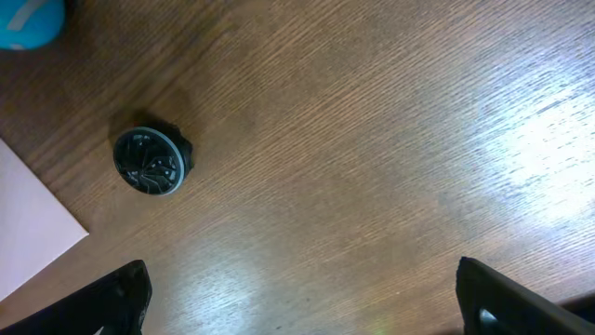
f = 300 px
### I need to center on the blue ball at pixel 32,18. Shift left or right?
left

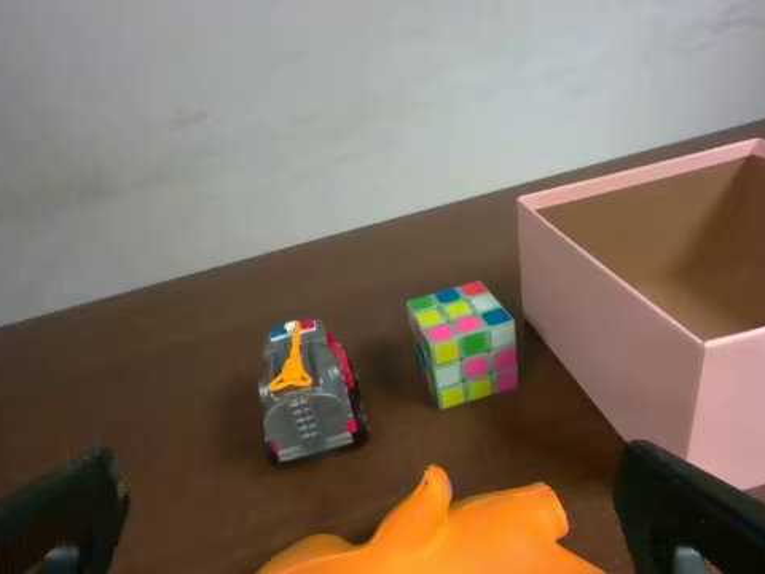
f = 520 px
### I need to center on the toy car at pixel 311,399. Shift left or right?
left

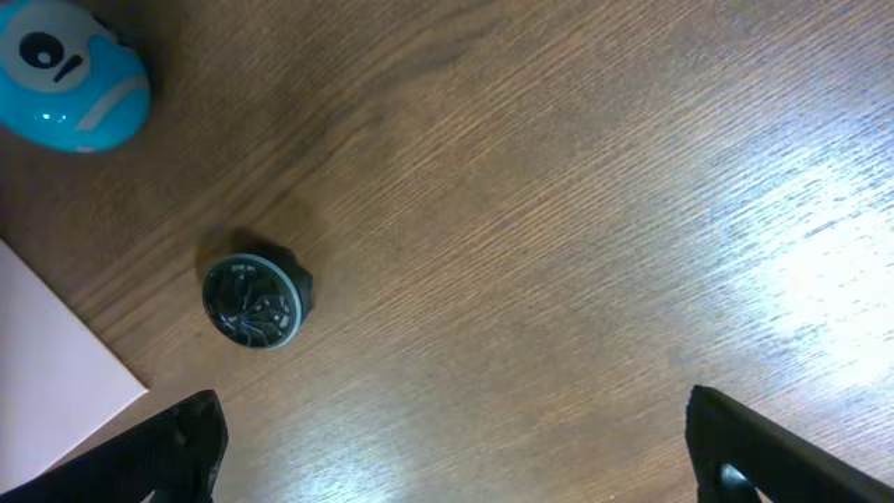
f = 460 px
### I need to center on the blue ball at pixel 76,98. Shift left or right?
left

